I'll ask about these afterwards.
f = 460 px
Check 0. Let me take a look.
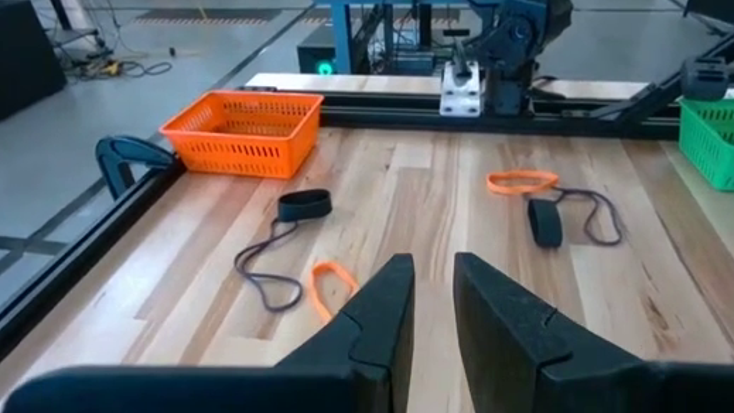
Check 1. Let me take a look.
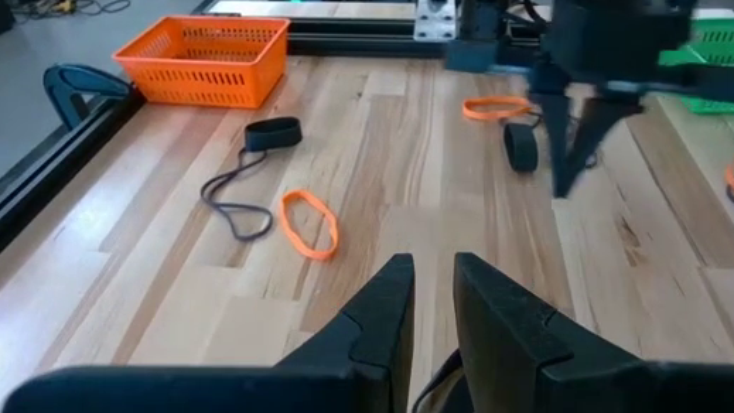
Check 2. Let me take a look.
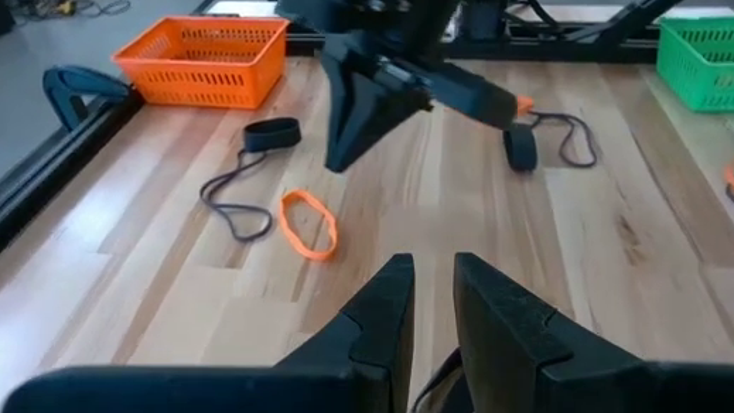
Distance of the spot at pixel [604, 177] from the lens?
36.9 cm
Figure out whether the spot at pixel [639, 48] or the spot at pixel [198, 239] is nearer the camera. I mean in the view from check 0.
The spot at pixel [198, 239]
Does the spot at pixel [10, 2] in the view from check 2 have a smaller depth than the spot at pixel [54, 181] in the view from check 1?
No
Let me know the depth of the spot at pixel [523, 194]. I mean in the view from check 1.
36.2 cm
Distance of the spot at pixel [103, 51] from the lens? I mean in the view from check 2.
279.5 cm
